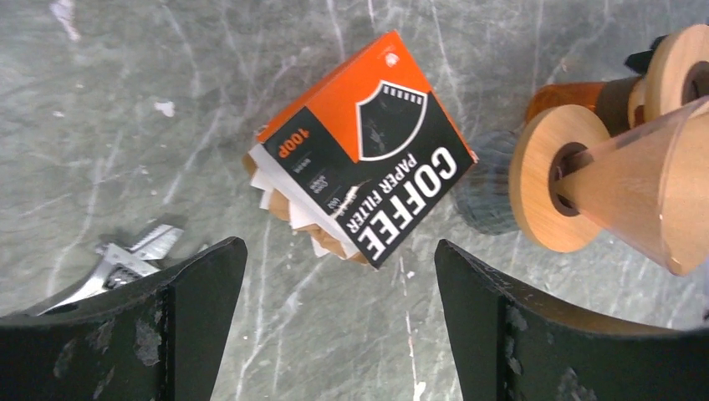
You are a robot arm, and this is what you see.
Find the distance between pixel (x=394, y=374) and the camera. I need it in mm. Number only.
364
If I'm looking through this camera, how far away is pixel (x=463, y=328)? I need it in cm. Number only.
11.1
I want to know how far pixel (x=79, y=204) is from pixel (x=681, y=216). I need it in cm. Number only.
37.8
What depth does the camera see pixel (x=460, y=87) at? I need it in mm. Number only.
370
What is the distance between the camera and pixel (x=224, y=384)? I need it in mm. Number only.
294
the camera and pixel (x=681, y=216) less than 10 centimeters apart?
no
